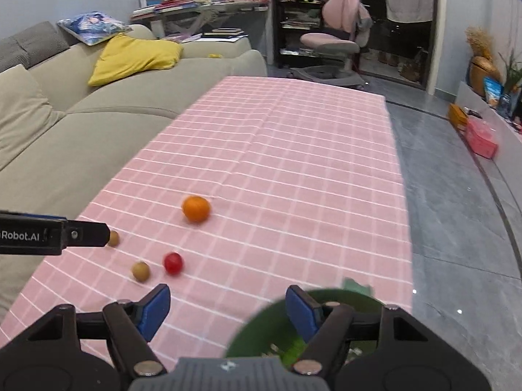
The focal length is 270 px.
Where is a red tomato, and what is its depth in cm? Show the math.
Pixel: (172, 262)
Opposite edges: (173, 252), (173, 275)
Size in pixels = 275 - 252 = 23 px
Actual size ~ 3.2 cm
Depth = focal length * actual size / size in pixels = 270 * 3.2 / 23 = 37.6 cm
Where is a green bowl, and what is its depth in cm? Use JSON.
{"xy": [262, 329], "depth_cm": 25.0}
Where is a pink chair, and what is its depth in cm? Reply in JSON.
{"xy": [339, 13], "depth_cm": 152.3}
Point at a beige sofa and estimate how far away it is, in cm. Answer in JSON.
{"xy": [52, 144], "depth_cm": 70.6}
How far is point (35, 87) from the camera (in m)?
0.798
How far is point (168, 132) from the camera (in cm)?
66.8
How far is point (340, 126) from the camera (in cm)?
63.1
